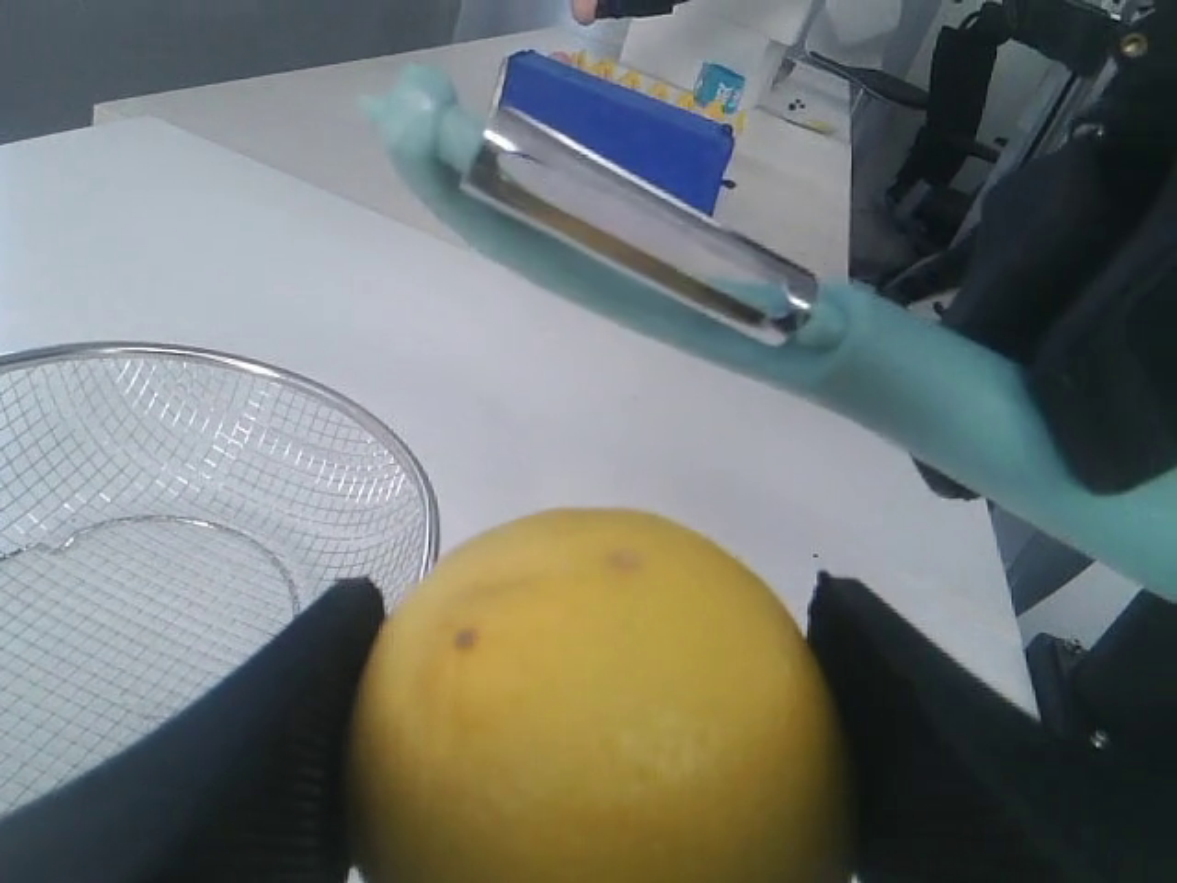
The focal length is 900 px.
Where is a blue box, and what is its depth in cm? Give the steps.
Pixel: (617, 138)
Edge pixels: (503, 86), (724, 172)
Apparent span = √((724 − 503)² + (172 − 86)²) = 237 px
True span ≈ 26.8 cm
Depth = focal length × true span ÷ apparent span = 900 × 26.8 ÷ 237 = 101.8 cm
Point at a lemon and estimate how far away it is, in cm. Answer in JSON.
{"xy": [598, 707], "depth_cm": 8.7}
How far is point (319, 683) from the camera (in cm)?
9.0
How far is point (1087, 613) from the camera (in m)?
1.094
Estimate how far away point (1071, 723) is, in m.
0.453
